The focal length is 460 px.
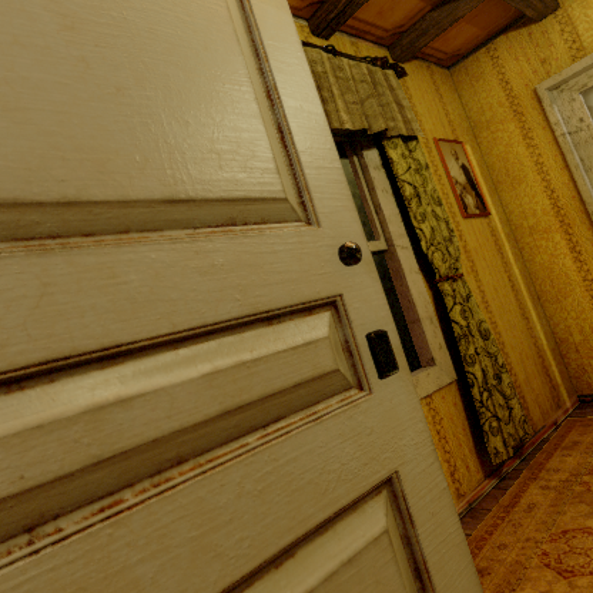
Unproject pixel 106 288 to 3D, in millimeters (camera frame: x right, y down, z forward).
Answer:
(-282, -14, 658)

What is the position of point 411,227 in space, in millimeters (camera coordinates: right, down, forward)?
(702, -442, 2845)

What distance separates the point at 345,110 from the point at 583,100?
2049 mm

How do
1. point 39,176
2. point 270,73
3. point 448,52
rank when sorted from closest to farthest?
point 39,176, point 270,73, point 448,52

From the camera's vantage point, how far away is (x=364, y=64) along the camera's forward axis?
8.79ft

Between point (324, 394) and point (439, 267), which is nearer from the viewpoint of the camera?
point (324, 394)

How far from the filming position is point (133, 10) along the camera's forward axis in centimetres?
81

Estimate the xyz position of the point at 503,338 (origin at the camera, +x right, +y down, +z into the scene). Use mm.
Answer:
(1387, 264, 3208)

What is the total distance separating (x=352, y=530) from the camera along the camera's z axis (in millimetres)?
863

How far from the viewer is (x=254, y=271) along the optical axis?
33.3 inches

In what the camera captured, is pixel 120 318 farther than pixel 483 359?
No

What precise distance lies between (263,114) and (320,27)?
83.1 inches

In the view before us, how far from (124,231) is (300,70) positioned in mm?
663

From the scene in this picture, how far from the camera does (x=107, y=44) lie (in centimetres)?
76

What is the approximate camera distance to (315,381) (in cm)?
88

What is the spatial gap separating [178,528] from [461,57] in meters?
4.24

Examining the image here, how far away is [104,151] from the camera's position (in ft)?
2.32

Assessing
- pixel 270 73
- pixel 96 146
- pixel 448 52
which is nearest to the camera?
pixel 96 146

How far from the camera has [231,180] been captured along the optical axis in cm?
87

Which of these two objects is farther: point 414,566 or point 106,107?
point 414,566

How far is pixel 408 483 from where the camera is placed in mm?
970

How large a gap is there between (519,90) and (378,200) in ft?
6.03

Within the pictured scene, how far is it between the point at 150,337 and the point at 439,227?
2484 mm
